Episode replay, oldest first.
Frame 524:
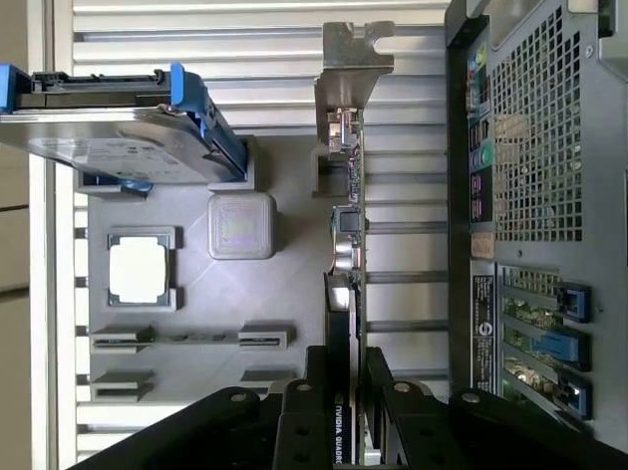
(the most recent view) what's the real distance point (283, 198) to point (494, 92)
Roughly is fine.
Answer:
~163 mm
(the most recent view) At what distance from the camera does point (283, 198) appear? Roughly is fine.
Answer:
I'd say 307 mm.
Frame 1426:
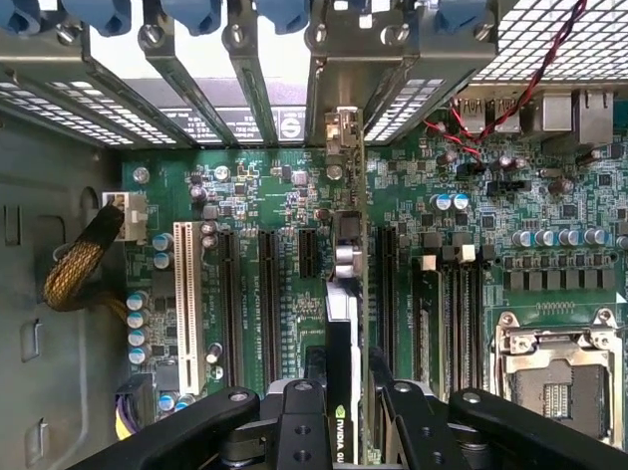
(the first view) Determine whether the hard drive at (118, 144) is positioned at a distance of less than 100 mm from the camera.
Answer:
no
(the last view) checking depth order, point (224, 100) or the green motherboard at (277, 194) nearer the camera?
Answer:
Point (224, 100) is closest.
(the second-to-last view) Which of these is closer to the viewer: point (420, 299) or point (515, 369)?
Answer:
Looks like point (515, 369).
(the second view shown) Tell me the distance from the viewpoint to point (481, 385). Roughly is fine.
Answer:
About 209 mm.
